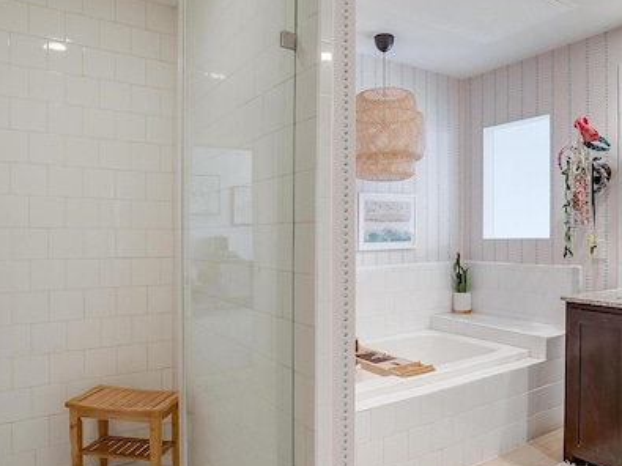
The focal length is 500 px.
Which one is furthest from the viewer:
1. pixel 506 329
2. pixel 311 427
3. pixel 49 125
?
pixel 506 329

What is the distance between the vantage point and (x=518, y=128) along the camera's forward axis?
148 inches

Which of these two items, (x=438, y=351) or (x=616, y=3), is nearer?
(x=616, y=3)

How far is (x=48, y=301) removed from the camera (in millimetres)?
2628

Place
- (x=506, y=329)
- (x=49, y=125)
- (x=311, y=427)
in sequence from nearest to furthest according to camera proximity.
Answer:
(x=311, y=427) < (x=49, y=125) < (x=506, y=329)

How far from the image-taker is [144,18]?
285cm

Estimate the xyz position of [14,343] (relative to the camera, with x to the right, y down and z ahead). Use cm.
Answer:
(-145, 55, 255)

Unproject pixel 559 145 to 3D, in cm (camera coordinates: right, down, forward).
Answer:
(176, -61, 339)

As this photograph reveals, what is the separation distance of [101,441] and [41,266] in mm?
923

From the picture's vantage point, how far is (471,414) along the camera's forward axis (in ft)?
8.56

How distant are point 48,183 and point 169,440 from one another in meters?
1.50

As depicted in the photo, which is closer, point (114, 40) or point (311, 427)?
point (311, 427)

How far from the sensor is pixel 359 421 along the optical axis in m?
2.21

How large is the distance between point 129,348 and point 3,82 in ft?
4.84

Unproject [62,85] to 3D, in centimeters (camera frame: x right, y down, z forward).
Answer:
(-126, -75, 266)

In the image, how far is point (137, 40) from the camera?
284 cm

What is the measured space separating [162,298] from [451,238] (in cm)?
231

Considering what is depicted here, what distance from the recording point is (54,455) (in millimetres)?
2625

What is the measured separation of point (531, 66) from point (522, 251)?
1.36 metres

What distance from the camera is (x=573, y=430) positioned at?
2552 mm

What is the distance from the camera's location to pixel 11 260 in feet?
8.37

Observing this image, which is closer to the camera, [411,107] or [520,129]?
[411,107]

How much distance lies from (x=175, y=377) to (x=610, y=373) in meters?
2.35
